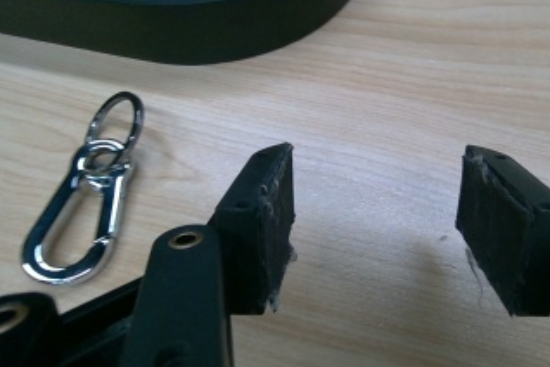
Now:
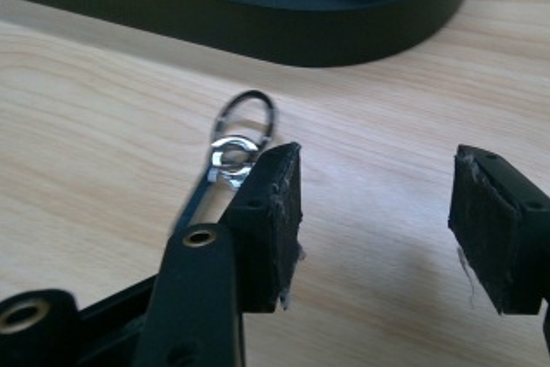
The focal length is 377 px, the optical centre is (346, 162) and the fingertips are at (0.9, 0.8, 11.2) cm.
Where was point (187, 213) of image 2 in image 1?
[43, 223]
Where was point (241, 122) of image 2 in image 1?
[111, 123]
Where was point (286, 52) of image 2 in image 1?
[171, 51]
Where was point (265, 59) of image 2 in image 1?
[147, 59]
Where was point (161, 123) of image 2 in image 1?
[31, 132]
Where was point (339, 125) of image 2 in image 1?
[220, 121]
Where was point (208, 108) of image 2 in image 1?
[85, 113]
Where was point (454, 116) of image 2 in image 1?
[337, 104]
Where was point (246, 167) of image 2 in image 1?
[115, 170]
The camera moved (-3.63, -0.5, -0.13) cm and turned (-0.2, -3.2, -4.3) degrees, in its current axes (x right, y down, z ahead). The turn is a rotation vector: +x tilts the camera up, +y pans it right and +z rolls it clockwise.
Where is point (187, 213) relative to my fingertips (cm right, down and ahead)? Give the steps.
In image 1: (43, 223)
Lens distortion: small
With the camera's turn undone = (43, 223) rotated by (0.2, 3.2, 4.3) degrees = (73, 198)
Disparity in x = 73 - 187 = -114 px
Pixels from centre = 73 - 346 = -273 px
Depth = (focal length * move right - pixels from centre * move ahead) / disparity = (377 * (-3.63) - (-273) * (-0.13)) / (-114) = (-1368.51 - 35.49) / (-114) = -1404 / (-114) = 12.3 cm
Right of the camera = (x - centre x) * depth / focal length = (187 - 346) * 12.3 / 377 = -5.2 cm
Down from the camera = (y - centre y) * depth / focal length = (213 - 162) * 12.3 / 377 = 1.7 cm
Offset = (right, down, depth) - fingertips = (-5.2, 1.7, 12.3) - (0.9, 0.8, 11.2) = (-6.1, 0.9, 1.1) cm
Would closing now pinch that exact spot? no
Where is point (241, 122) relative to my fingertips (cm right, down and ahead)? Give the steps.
In image 1: (111, 123)
Lens distortion: small
With the camera's turn undone = (111, 123) rotated by (0.2, 3.2, 4.3) degrees = (143, 107)
Disparity in x = 143 - 241 = -98 px
Pixels from centre = 143 - 346 = -203 px
Depth = (focal length * move right - pixels from centre * move ahead) / disparity = (377 * (-3.63) - (-203) * (-0.13)) / (-98) = (-1368.51 - 26.39) / (-98) = -1394.9 / (-98) = 14.2 cm
Right of the camera = (x - centre x) * depth / focal length = (241 - 346) * 14.2 / 377 = -4.0 cm
Down from the camera = (y - centre y) * depth / focal length = (122 - 162) * 14.2 / 377 = -1.5 cm
Offset = (right, down, depth) - fingertips = (-4.0, -1.5, 14.2) - (0.9, 0.8, 11.2) = (-4.9, -2.3, 3.0) cm
Would closing now pinch that exact spot? no
